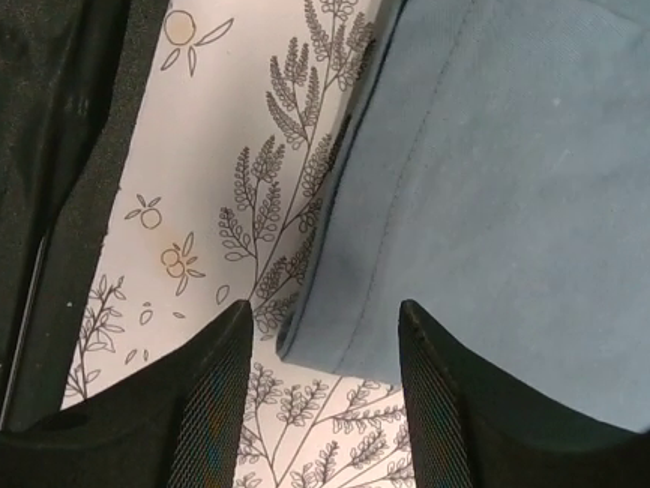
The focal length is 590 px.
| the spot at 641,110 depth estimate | 18 cm |
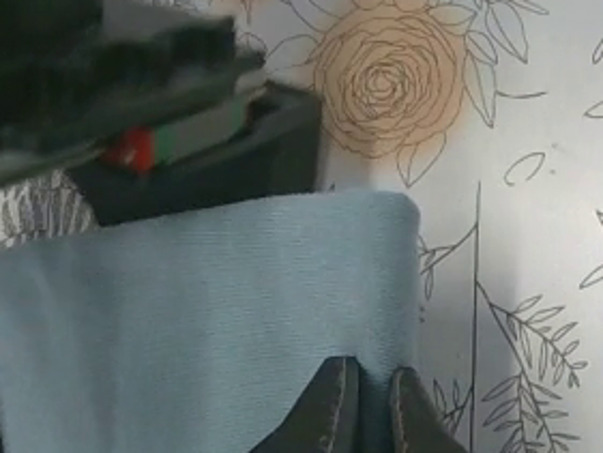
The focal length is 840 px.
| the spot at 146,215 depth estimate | 20 cm |
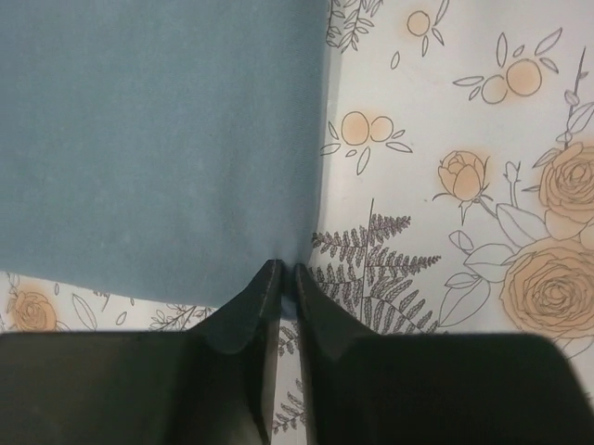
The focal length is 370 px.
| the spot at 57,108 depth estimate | 16 cm |
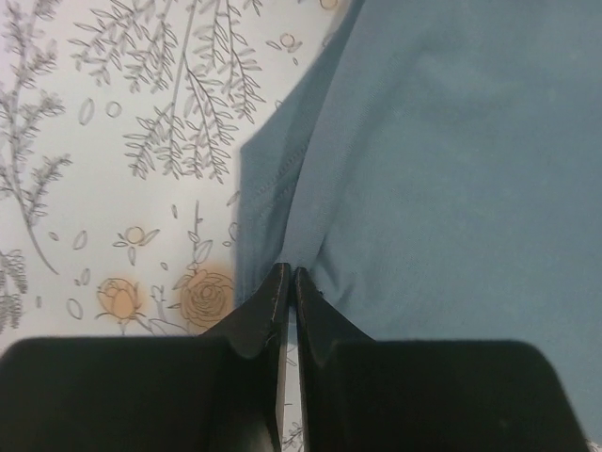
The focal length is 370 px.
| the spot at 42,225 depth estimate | 16 cm |
